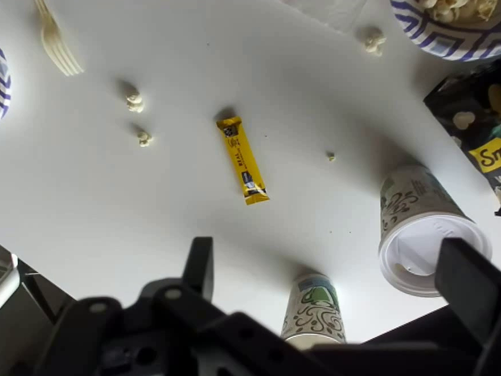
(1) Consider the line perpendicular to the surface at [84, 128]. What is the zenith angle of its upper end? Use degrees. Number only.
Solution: 0
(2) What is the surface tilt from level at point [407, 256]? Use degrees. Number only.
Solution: 16
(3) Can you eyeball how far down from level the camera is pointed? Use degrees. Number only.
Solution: 59
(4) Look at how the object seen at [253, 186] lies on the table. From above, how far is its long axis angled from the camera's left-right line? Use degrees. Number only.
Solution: 72
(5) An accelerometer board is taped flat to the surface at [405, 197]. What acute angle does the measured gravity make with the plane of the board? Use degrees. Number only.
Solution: 6
